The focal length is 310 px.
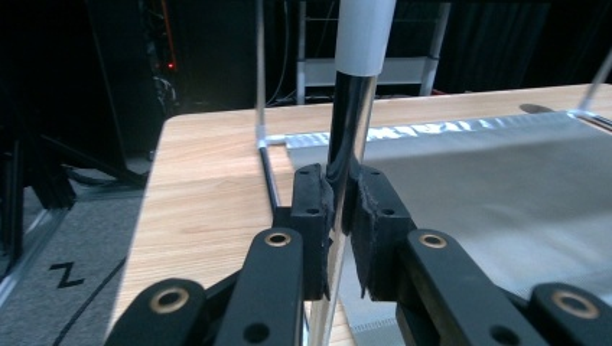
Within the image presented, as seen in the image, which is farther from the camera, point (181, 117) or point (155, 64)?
point (155, 64)

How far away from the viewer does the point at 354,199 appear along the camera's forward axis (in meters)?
0.098

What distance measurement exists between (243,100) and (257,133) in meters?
1.271

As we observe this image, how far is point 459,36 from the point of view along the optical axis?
2.010 metres

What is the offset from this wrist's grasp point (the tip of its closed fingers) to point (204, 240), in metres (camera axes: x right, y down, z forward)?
(-0.091, 0.046, 0.136)

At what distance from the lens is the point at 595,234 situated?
0.265 m

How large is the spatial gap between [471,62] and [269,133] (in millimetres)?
2181

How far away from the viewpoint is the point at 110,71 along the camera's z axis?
43.55 inches

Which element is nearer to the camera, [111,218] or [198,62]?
[111,218]

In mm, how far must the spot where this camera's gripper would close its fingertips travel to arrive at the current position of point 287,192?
189

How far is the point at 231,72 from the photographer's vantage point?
5.069 ft

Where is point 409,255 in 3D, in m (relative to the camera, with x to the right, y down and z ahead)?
(0.023, 0.018, 0.070)

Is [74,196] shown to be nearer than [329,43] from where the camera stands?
Yes

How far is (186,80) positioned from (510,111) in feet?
5.255

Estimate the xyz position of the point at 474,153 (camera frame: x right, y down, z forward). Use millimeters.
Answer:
(199, -24, 370)

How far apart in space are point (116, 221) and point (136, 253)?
1.040 meters

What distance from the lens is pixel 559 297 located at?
0.184ft

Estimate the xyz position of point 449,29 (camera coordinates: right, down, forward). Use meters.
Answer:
(0.909, -0.917, 1.977)

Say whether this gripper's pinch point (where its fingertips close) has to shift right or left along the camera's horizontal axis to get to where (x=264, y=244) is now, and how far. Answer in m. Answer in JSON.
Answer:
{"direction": "left", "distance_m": 0.019}

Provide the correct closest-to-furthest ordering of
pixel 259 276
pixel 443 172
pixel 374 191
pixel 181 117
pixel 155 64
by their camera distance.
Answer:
pixel 259 276
pixel 374 191
pixel 443 172
pixel 181 117
pixel 155 64

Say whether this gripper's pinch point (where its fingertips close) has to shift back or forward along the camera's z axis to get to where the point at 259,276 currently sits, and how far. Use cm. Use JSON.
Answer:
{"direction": "back", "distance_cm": 5.3}

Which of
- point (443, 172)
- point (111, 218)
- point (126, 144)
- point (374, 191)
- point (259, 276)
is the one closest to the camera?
point (259, 276)

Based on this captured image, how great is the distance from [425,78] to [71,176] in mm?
1746

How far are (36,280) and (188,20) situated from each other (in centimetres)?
124.0

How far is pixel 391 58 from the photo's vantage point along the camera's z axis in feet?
5.535

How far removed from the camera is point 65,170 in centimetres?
115.0

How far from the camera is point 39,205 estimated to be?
3.706 feet
